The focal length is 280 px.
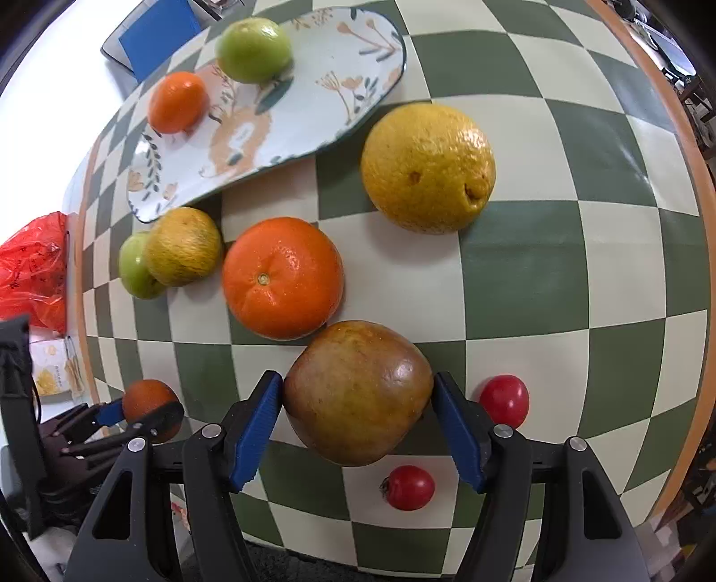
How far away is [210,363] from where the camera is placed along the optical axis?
0.639 ft

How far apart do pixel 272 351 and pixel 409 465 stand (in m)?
0.12

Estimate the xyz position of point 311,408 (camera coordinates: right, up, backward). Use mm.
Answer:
(-16, -38, -94)

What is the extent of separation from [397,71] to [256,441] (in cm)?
18.4

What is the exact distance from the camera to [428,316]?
0.14 metres

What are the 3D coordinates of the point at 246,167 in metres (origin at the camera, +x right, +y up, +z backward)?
(-0.072, 0.090, -0.156)

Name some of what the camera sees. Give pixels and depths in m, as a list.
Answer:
- plate (313, 103): 0.147 m
- brownish pear-like fruit (358, 392): 0.090 m
- bright orange (283, 276): 0.119 m

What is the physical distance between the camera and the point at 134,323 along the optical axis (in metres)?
0.23

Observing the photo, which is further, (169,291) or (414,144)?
(169,291)

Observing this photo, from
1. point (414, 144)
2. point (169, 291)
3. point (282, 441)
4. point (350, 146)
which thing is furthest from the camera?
point (169, 291)

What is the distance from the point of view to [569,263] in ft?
0.39

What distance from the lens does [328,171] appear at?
15.6cm

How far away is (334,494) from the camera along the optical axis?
0.17 metres

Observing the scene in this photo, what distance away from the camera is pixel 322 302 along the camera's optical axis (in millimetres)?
128

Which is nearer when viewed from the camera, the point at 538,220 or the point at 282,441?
the point at 538,220

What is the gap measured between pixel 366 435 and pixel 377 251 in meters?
0.10

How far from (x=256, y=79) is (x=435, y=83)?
0.416ft

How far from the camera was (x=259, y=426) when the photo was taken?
8.3 cm
